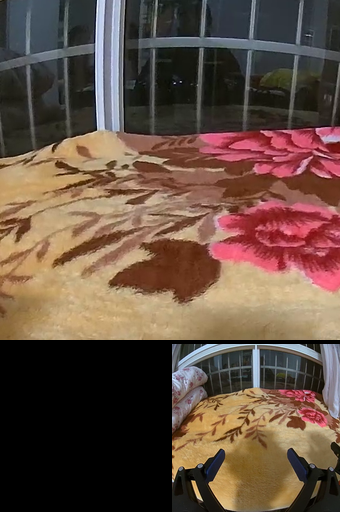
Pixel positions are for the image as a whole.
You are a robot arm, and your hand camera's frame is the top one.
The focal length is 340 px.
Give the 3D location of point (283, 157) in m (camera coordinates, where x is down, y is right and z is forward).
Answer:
(-0.028, 0.203, 0.589)

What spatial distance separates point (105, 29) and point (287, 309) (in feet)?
1.953

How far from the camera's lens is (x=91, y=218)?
403 mm

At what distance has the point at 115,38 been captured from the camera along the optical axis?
2.096ft

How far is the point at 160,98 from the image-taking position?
800 millimetres

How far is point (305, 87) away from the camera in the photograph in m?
0.746

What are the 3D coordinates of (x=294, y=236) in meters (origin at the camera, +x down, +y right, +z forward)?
(0.071, 0.137, 0.348)

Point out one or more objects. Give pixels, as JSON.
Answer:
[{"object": "barred window", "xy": [114, 49]}]

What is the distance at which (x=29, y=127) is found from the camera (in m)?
0.854

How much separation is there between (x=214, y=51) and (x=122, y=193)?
0.444m

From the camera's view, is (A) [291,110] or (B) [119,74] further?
(A) [291,110]

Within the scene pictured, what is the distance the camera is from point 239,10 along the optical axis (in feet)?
2.336

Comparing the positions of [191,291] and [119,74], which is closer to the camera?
[191,291]

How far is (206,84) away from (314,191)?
0.412 metres

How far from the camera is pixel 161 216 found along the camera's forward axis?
0.396 meters

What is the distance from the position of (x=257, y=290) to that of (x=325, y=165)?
35.2 cm

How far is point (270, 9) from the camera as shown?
70.0 cm

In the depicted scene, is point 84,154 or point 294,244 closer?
point 294,244
